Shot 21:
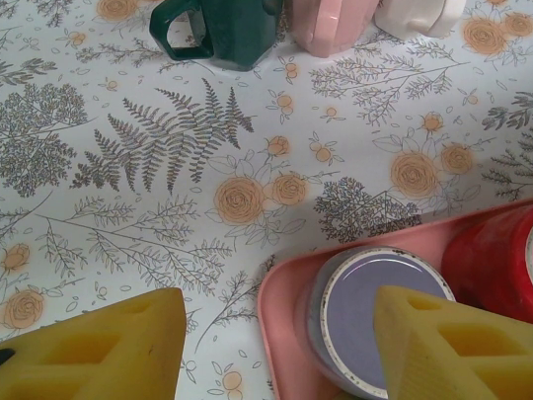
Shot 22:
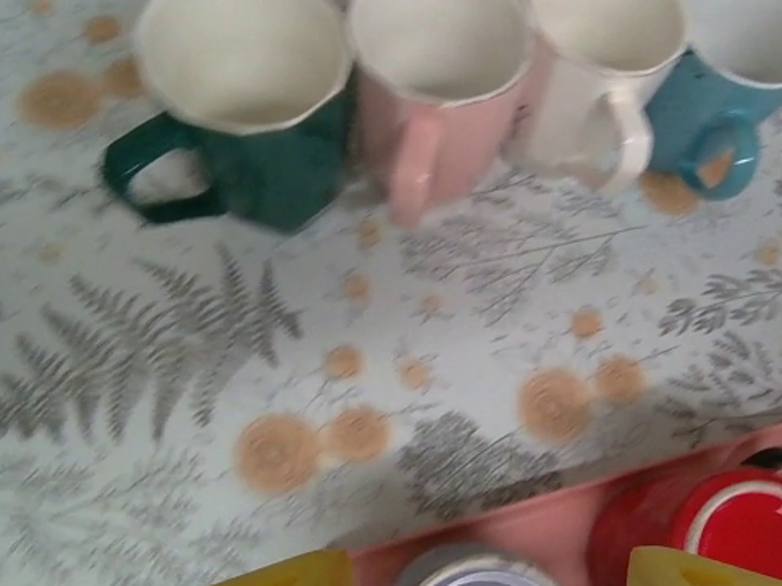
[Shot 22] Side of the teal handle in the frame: right.
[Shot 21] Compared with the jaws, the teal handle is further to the left in the image.
